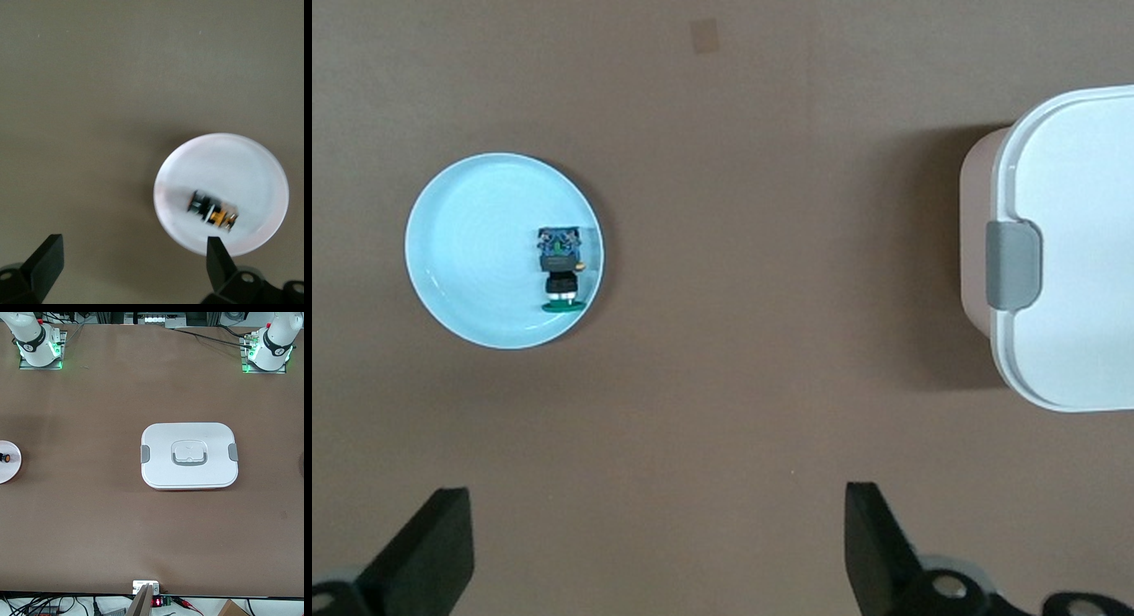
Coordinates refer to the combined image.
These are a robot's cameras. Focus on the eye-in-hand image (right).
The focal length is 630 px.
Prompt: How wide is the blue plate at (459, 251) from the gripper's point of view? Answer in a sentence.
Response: To fit around the blue plate at (459, 251), the fingers should spread 18.6 centimeters.

